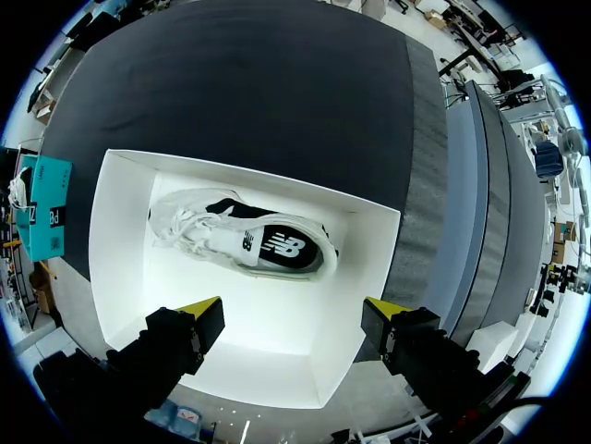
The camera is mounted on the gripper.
The width of the shoe seen at column 253, row 240 is 8.5 centimetres.
The estimated depth of the shoe seen at column 253, row 240 from the camera is 22.4 centimetres.
The white shoebox seen at column 283, row 351 appears at a camera distance of 33.1 centimetres.
